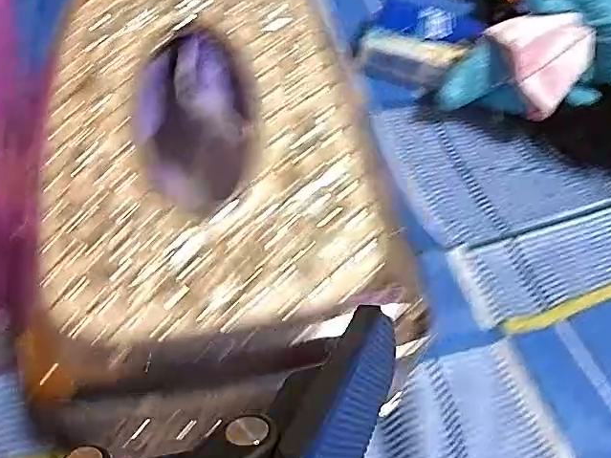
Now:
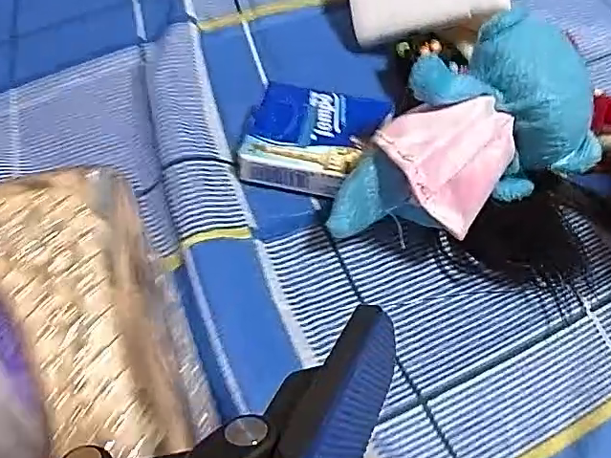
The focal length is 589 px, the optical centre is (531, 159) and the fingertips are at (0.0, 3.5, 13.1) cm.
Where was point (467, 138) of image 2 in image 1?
[560, 38]
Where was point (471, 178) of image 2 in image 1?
[560, 69]
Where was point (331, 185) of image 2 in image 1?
[437, 75]
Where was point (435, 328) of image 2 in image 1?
[519, 188]
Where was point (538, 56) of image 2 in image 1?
out of view
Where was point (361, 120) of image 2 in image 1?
[467, 29]
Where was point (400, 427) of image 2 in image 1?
[490, 255]
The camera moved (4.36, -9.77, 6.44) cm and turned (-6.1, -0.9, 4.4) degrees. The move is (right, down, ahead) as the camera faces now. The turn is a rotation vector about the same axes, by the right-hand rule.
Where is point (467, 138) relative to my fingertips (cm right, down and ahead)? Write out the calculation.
Match in image 1: (560, 38)
Lens distortion: small
With the camera's turn undone = (560, 38) rotated by (6.1, 0.9, -4.4) degrees = (558, -31)
Shift in y = -31 - 138 = -169 px
Pixels from centre = -31 - 159 = -190 px
Depth = (focal length * move down - pixels from centre * move ahead) / shift = (589 * (-9.77) - (-190) * 6.44) / (-169) = (-5754.53 - (-1223.6)) / (-169) = -4530.93 / (-169) = 26.8 cm
Right of the camera = (x - centre x) * depth / focal length = (467 - 531) * 26.8 / 589 = -2.9 cm
Down from the camera = (y - centre y) * depth / focal length = (138 - 159) * 26.8 / 589 = -1.0 cm
Offset = (right, down, depth) - fingertips = (-2.9, -1.0, 26.8) - (0.0, 3.5, 13.1) = (-2.9, -4.5, 13.7) cm
If I closed now, would that point be between the fingertips? no
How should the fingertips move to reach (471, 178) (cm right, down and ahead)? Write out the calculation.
Match in image 1: (560, 69)
Lens distortion: small
With the camera's turn undone = (560, 69) rotated by (6.1, 0.9, -4.4) degrees = (560, 1)
Shift in y = 1 - 178 = -177 px
Pixels from centre = 1 - 159 = -158 px
Depth = (focal length * move down - pixels from centre * move ahead) / shift = (589 * (-9.77) - (-158) * 6.44) / (-177) = (-5754.53 - (-1017.52)) / (-177) = -4737.01 / (-177) = 26.8 cm
Right of the camera = (x - centre x) * depth / focal length = (471 - 531) * 26.8 / 589 = -2.7 cm
Down from the camera = (y - centre y) * depth / focal length = (178 - 159) * 26.8 / 589 = 0.9 cm
Offset = (right, down, depth) - fingertips = (-2.7, 0.9, 26.8) - (0.0, 3.5, 13.1) = (-2.7, -2.6, 13.7) cm
If I closed now, would that point be between the fingertips? no
